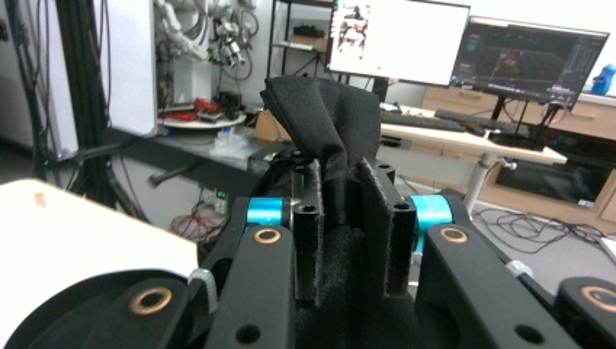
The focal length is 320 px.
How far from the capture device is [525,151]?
4.023ft

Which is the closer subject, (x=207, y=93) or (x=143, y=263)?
(x=143, y=263)

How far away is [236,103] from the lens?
316.2 centimetres

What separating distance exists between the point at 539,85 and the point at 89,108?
1866mm

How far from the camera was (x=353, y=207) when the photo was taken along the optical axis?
0.109 m

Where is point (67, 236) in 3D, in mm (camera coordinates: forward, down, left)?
(422, 84, 324)

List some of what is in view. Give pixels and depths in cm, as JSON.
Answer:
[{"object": "black cloth", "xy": [324, 115], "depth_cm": 13.6}]

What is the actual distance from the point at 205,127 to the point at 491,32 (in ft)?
6.901

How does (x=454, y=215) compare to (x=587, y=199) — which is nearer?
(x=454, y=215)

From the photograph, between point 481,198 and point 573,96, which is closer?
point 573,96

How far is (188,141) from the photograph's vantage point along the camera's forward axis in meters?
2.633

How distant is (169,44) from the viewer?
258.4cm

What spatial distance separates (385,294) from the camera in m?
0.086

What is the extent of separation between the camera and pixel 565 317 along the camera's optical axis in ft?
0.179

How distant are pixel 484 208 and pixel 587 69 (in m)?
1.154

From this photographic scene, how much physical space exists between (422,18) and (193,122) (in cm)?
195.3

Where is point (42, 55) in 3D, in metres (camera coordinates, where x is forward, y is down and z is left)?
(0.972, -0.366, 0.822)

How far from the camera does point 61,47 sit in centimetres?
113.7
